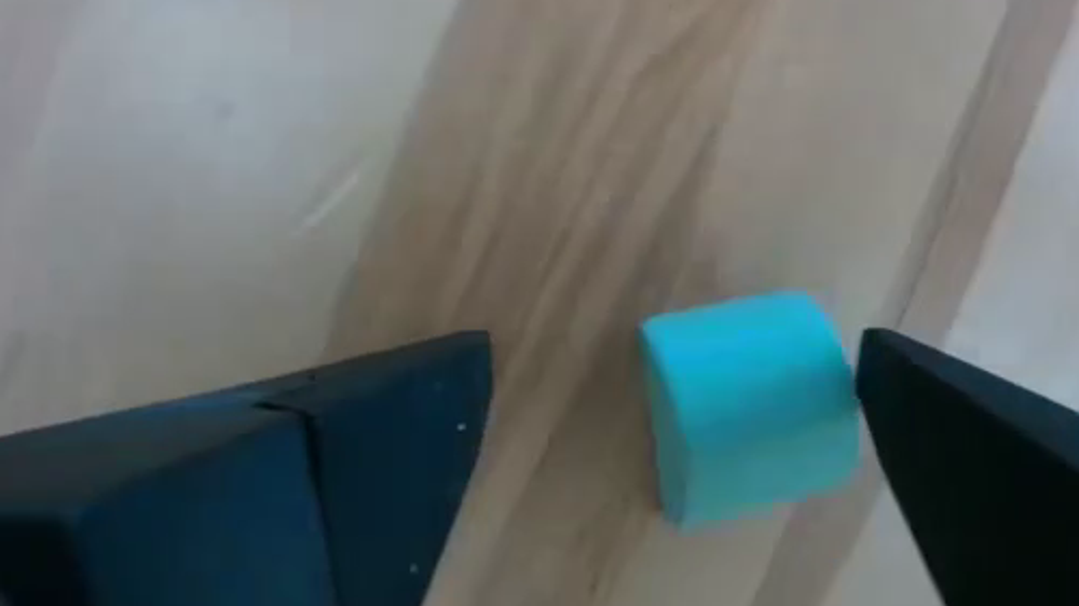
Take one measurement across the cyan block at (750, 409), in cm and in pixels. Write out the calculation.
Physical span ≈ 3.4 cm
Endpoints: (731, 301), (769, 509)
Span in the image = √((769 - 731)² + (509 - 301)²) = 211 px
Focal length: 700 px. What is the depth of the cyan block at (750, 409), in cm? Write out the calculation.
Distance from the camera = focal length × physical span / span in the image = 700 × 3.4 / 211 = 11.3 cm
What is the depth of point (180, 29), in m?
0.10
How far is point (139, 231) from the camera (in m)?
0.10
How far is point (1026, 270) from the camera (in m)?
0.14
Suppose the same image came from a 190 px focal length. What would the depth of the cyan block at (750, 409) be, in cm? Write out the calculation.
Distance from the camera = focal length × physical span / span in the image = 190 × 3.4 / 211 = 3.1 cm
